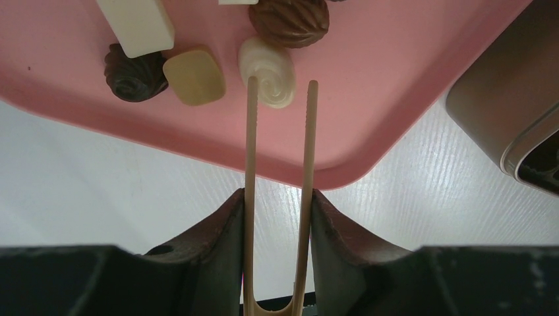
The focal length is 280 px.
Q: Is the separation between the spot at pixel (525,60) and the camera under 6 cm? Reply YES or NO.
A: NO
